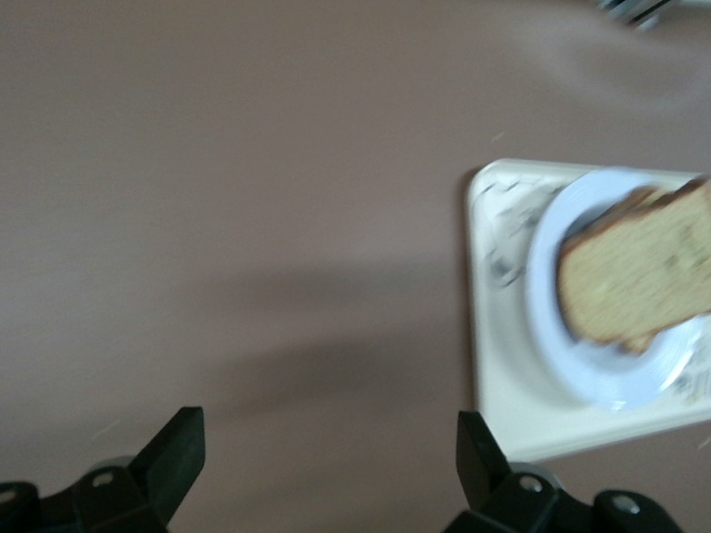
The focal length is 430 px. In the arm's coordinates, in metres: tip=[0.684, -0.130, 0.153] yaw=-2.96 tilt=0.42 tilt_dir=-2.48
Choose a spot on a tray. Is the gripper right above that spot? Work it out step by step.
Tray: pixel (537, 422)
Spot straight below the gripper: (263, 378)
Error right in the image ≈ 0.250 m
Error up in the image ≈ -0.057 m
Image right, in the arm's axes = (cos(yaw), sin(yaw)) = (cos(-2.96), sin(-2.96)) = (-0.984, -0.181)
Image up, in the arm's axes = (-sin(yaw), cos(yaw)) = (0.181, -0.984)
Move = error right × image right + error up × image up = 0.250 × (-0.984, -0.181) + (-0.057) × (0.181, -0.984) = (-0.256, 0.011) m
Goal = tip + move = (0.684, -0.130) + (-0.256, 0.011) = (0.428, -0.119) m
Distance to move = √((-0.256)² + 0.011²) = 0.256 m
Lined up (within 0.02 m)? 0.256 ≥ 0.02, so no
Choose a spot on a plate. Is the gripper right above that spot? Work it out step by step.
Plate: pixel (603, 376)
Spot straight below the gripper: (263, 378)
Error right in the image ≈ 0.335 m
Error up in the image ≈ -0.021 m
Image right, in the arm's axes = (cos(yaw), sin(yaw)) = (cos(-2.96), sin(-2.96)) = (-0.984, -0.181)
Image up, in the arm's axes = (-sin(yaw), cos(yaw)) = (0.181, -0.984)
Move = error right × image right + error up × image up = 0.335 × (-0.984, -0.181) + (-0.021) × (0.181, -0.984) = (-0.333, -0.040) m
Goal = tip + move = (0.684, -0.130) + (-0.333, -0.040) = (0.351, -0.170) m
Distance to move = √((-0.333)² + (-0.040)²) = 0.335 m
Lined up (within 0.02 m)? 0.335 ≥ 0.02, so no
